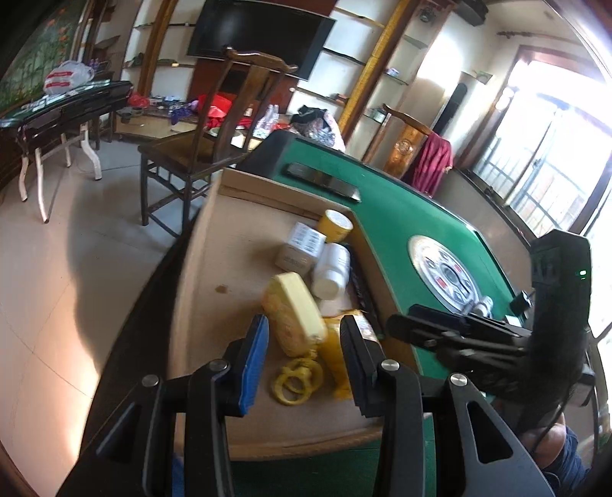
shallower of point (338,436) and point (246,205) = point (338,436)
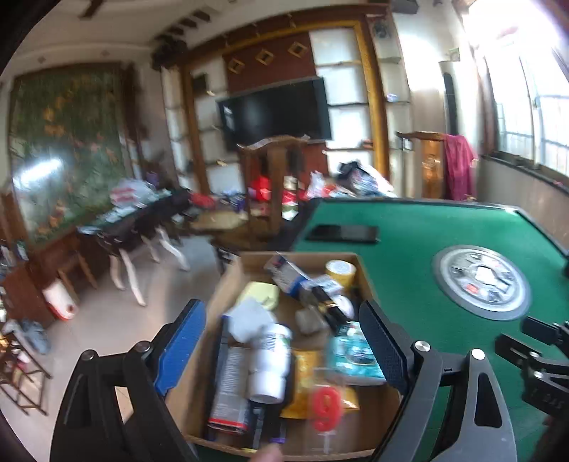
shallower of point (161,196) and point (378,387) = point (378,387)
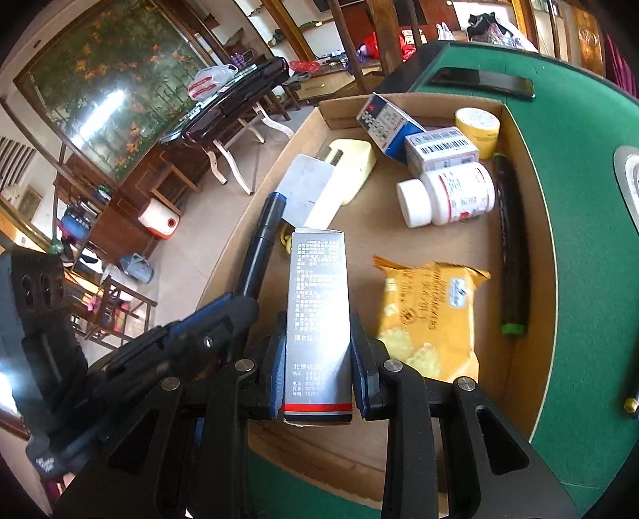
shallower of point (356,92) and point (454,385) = point (454,385)
